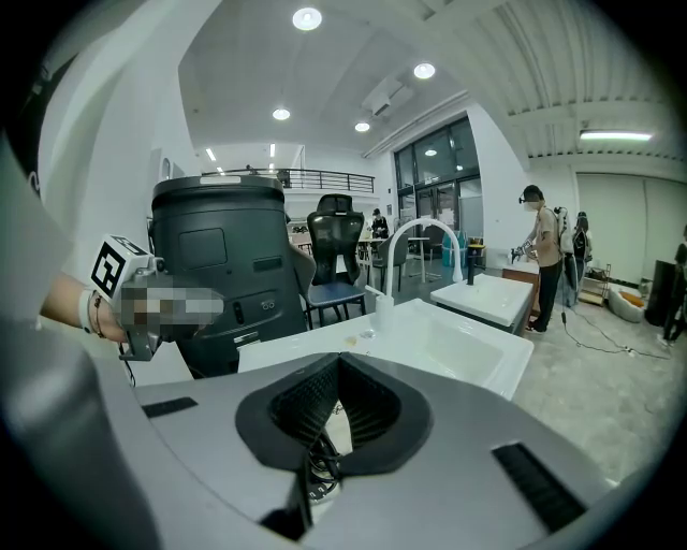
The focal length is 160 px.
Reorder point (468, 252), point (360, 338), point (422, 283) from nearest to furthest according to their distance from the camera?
point (360, 338) < point (422, 283) < point (468, 252)

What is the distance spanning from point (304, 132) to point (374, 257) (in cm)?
527.8

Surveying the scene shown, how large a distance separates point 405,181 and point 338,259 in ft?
19.584

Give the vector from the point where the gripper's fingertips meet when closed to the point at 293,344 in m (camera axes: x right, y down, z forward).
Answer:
(-0.135, 0.151, 0.327)

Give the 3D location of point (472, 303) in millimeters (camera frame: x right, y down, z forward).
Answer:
(591, 138, 618)

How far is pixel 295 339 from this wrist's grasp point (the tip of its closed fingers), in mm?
393

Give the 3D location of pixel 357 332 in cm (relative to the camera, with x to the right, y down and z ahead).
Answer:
(4.8, 19.1, 50.4)

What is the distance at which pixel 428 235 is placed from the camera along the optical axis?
272.8 centimetres

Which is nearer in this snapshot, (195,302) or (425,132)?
(195,302)

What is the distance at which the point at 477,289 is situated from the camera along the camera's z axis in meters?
0.769

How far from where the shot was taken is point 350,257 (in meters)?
1.483

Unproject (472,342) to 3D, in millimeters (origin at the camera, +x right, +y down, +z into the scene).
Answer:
(401, 213, 400)

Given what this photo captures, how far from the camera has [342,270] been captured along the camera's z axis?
1.426 meters

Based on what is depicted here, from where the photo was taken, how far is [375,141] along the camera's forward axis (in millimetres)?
5318

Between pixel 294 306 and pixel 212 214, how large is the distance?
0.484 meters

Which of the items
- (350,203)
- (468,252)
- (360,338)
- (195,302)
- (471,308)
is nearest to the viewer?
(195,302)

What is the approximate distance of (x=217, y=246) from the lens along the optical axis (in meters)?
0.464

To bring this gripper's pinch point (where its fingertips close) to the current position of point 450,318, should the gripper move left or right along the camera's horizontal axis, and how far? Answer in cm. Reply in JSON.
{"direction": "right", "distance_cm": 39.6}

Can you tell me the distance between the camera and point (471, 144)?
10.137 ft

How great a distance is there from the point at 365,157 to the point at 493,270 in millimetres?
6174

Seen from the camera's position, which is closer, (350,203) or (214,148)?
(350,203)

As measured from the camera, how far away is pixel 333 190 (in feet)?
19.026

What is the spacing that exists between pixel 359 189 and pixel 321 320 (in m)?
6.545

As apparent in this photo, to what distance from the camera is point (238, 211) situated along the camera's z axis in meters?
0.494

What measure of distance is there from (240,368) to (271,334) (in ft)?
0.948

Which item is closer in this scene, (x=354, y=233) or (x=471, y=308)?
(x=471, y=308)

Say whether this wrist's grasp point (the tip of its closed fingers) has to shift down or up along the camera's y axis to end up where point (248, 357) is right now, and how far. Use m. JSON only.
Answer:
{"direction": "down", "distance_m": 0.171}
